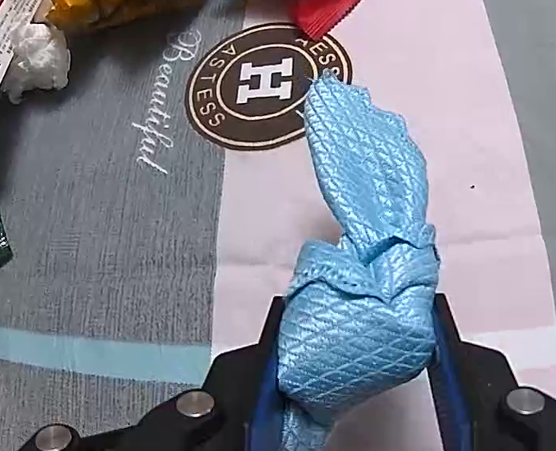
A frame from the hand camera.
**Question:** how much further back is point (538, 243) compared to point (341, 85)
Report lengths in centimeters. No need to be exact. Use a full sentence.
**Answer:** Relative to the camera, point (538, 243) is deeper than point (341, 85) by 3 centimeters.

**Question:** how much further back is point (284, 137) compared to point (464, 411)
Report lengths in centimeters. No need to be exact. Use a full sentence.
**Answer:** Relative to the camera, point (284, 137) is deeper than point (464, 411) by 14 centimeters.

**Question:** how much further back is point (417, 15) compared to point (451, 196)
Report lengths in centimeters. No need to be exact. Use a full sentence.
**Answer:** Relative to the camera, point (417, 15) is deeper than point (451, 196) by 4 centimeters.

**Question:** So how far away from us is point (341, 370) in this picture in centimeters? No need to be exact. Use a full sentence.
**Answer:** From where the picture was taken, point (341, 370) is about 9 centimeters away.

